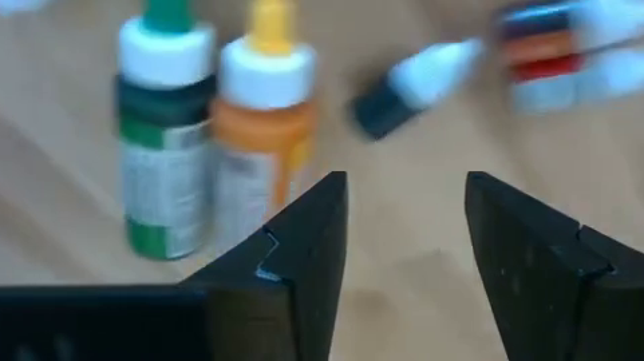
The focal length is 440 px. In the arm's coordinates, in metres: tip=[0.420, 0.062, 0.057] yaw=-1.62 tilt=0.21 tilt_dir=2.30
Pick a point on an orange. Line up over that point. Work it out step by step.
Orange: at (259, 130)
Spot straight below the gripper: (427, 106)
Offset right in the picture ≈ -0.055 m
Offset up in the picture ≈ -0.004 m
Picture right, in the arm's axes = (cos(yaw), sin(yaw)) = (cos(-1.62), sin(-1.62)) = (-0.049, -0.999)
Picture up, in the arm's axes = (-sin(yaw), cos(yaw)) = (0.999, -0.049)
Move = offset right · picture right + offset up · picture up = -0.055 · (-0.049, -0.999) + (-0.004) · (0.999, -0.049) = (-0.001, 0.055) m
Target = tip + move = (0.420, 0.062) + (-0.001, 0.055) = (0.419, 0.117) m
Distance to move = √((-0.001)² + 0.055²) = 0.055 m
Lined up already (within 0.02 m)? 0.055 ≥ 0.02, so no
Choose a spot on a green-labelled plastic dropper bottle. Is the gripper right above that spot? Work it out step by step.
Green-labelled plastic dropper bottle: at (159, 137)
Spot straight below the gripper: (427, 106)
Offset right in the picture ≈ -0.088 m
Offset up in the picture ≈ -0.006 m
Picture right, in the arm's axes = (cos(yaw), sin(yaw)) = (cos(-1.62), sin(-1.62)) = (-0.049, -0.999)
Picture up, in the arm's axes = (-sin(yaw), cos(yaw)) = (0.999, -0.049)
Move = offset right · picture right + offset up · picture up = -0.088 · (-0.049, -0.999) + (-0.006) · (0.999, -0.049) = (-0.002, 0.088) m
Target = tip + move = (0.420, 0.062) + (-0.002, 0.088) = (0.418, 0.150) m
Distance to move = √((-0.002)² + 0.088²) = 0.088 m
Lined up (within 0.02 m)? 0.088 ≥ 0.02, so no
